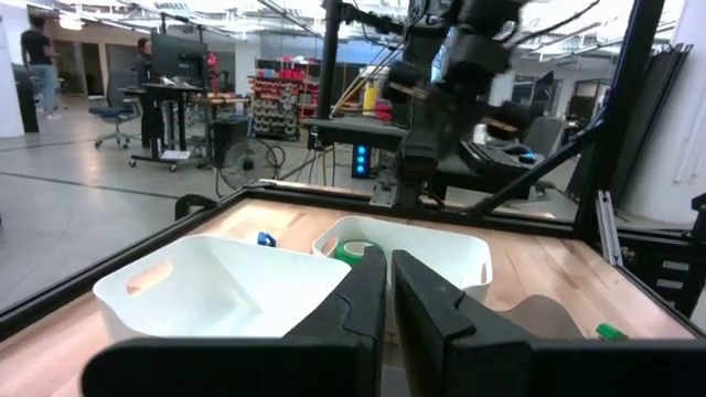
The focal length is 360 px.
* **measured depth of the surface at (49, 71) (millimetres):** 4257
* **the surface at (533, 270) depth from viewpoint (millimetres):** 523
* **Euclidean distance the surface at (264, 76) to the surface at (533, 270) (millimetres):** 3897
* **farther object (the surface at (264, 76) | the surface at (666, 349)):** surface at (264, 76)
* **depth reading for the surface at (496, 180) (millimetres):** 823
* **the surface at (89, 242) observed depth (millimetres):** 2044
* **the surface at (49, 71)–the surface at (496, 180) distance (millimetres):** 5506
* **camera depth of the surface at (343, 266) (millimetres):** 362
